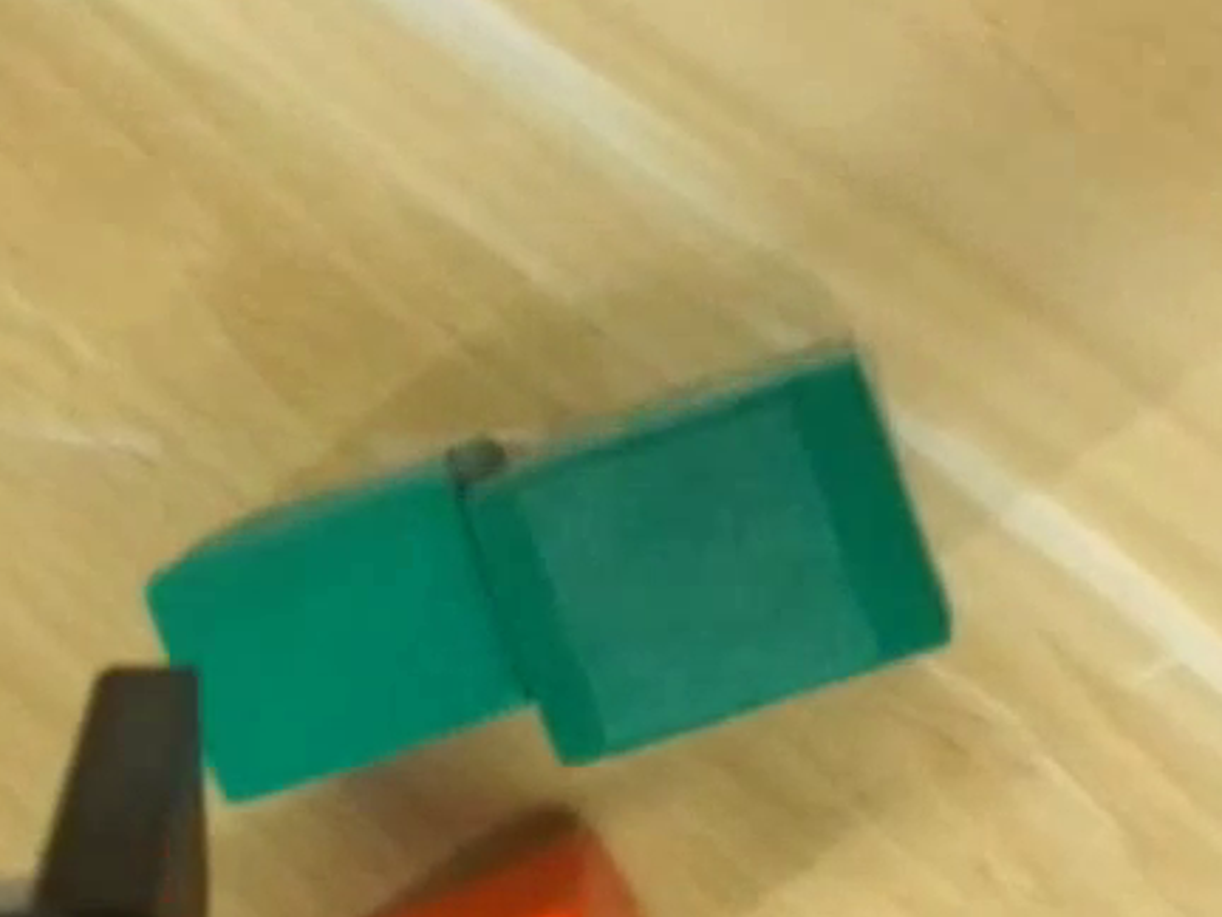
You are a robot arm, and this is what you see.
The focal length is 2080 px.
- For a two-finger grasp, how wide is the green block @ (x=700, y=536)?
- 37 mm
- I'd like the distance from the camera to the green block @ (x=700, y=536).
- 181 mm
